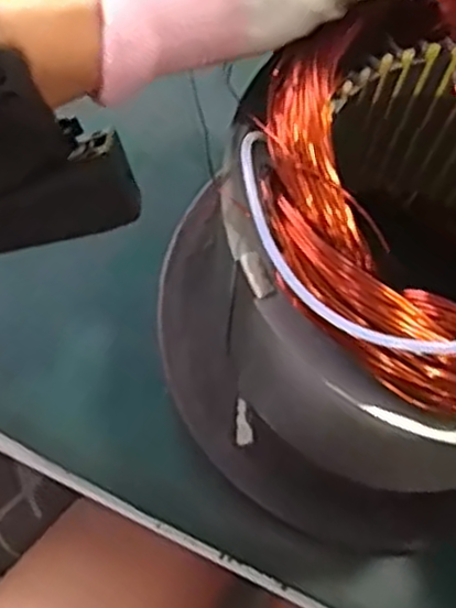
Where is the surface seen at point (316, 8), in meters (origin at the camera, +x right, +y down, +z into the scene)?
(0.025, -0.084, 0.224)

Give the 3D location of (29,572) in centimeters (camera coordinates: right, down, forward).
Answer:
(-12.7, 16.9, 56.9)

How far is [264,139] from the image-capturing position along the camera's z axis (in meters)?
0.24

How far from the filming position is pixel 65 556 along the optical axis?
22.55 inches

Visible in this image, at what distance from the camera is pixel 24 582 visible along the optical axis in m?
0.57

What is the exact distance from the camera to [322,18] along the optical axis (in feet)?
0.74

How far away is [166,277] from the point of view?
1.262 feet

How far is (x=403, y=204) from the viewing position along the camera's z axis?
38.4cm

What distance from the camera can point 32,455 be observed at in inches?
14.88

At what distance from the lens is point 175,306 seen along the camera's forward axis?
1.245 ft

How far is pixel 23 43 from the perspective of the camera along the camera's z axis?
0.731 ft
